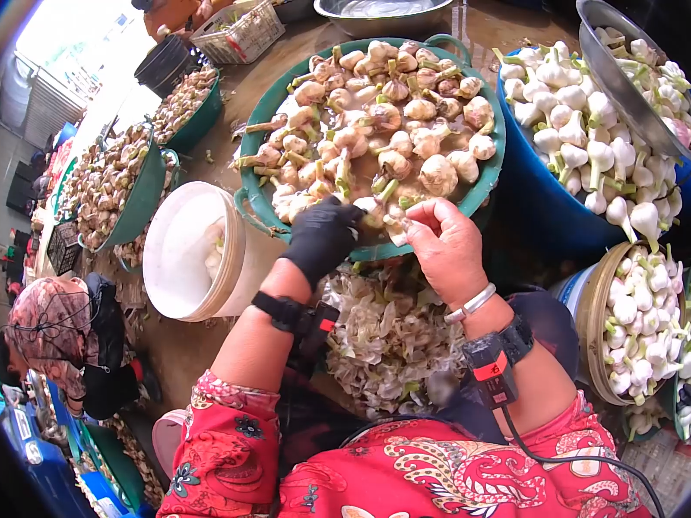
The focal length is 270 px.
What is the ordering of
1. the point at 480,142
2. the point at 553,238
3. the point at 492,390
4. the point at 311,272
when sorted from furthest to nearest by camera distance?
the point at 553,238
the point at 480,142
the point at 311,272
the point at 492,390

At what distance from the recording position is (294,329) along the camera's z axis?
0.30 metres

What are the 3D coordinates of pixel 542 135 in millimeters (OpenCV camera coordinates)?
(363, -230, 352)

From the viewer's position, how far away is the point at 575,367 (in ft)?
0.71

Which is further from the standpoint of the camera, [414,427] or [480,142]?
[480,142]

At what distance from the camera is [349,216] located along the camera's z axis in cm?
34.6

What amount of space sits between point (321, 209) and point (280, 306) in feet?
0.42

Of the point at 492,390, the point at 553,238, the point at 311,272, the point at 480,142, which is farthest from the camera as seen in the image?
the point at 553,238

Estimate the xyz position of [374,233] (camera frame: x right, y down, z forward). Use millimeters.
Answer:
(46, -41, 420)

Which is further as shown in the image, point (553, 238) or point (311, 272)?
point (553, 238)

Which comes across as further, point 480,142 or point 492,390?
point 480,142

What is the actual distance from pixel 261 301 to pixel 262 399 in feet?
0.36

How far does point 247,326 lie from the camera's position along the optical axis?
0.27 metres

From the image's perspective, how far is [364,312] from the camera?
2.092ft

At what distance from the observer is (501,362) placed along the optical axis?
173 millimetres

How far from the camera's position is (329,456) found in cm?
21.5

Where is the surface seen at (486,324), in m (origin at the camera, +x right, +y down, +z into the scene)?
(0.126, 0.061, 0.210)

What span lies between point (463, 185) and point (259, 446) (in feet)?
1.48

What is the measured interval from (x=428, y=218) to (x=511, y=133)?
34.2 centimetres

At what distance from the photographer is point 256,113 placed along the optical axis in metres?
0.52

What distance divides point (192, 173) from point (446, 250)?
1235 millimetres

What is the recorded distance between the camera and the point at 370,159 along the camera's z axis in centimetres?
45.6

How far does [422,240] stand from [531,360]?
0.536 feet
